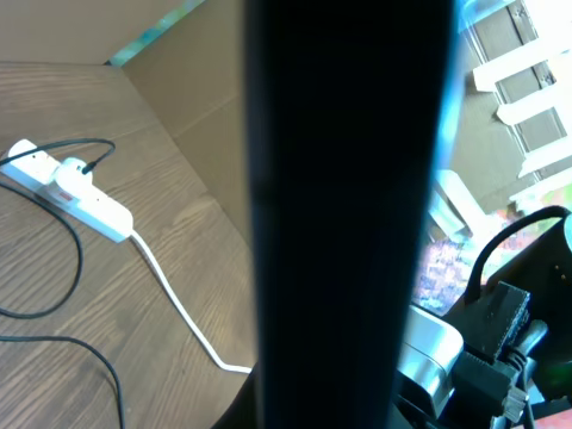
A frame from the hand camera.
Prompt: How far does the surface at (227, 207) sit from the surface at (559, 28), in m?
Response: 0.906 meters

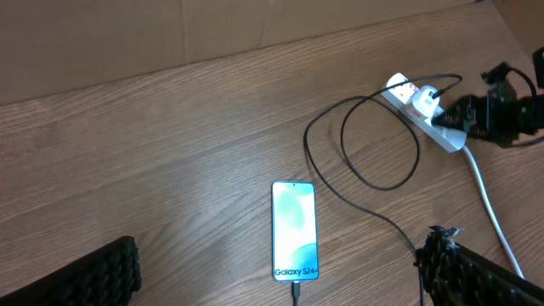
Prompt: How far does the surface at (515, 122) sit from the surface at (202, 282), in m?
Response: 0.572 meters

